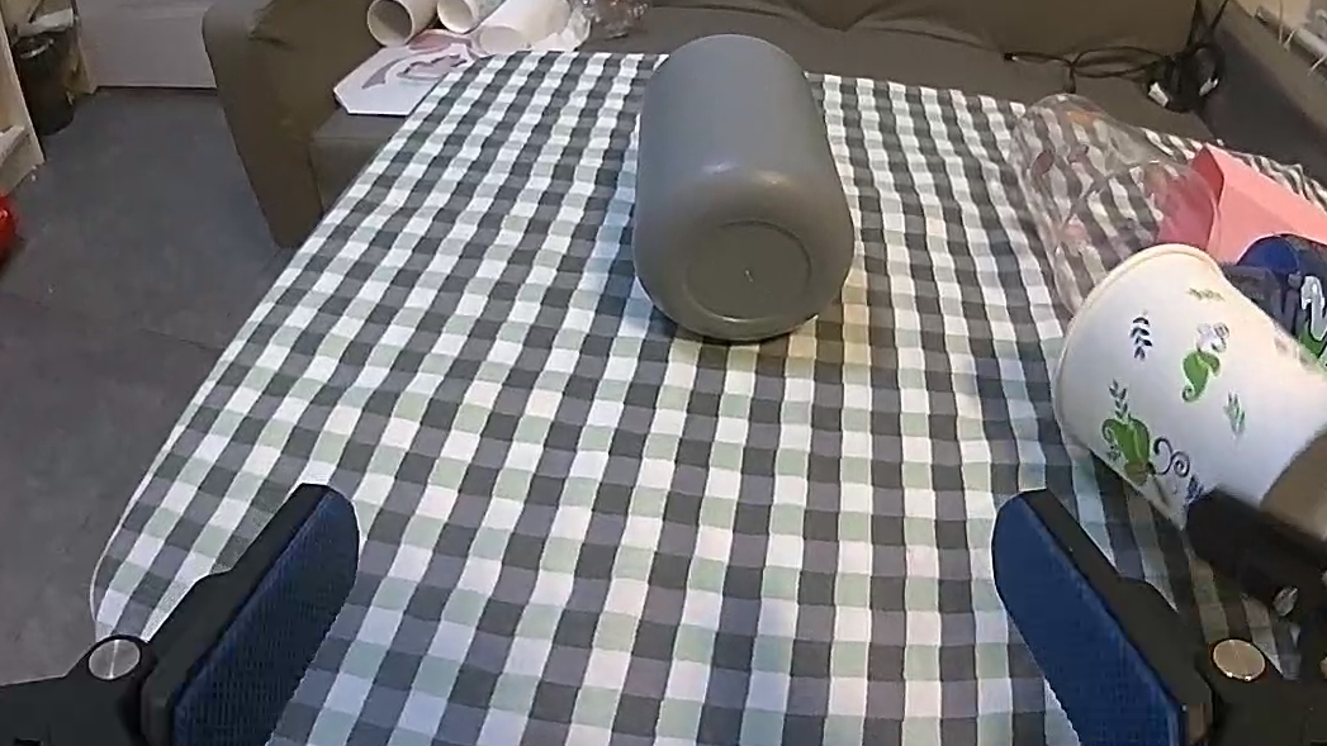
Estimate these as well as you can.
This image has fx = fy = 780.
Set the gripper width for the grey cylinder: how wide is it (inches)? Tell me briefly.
Maybe 2.4 inches.

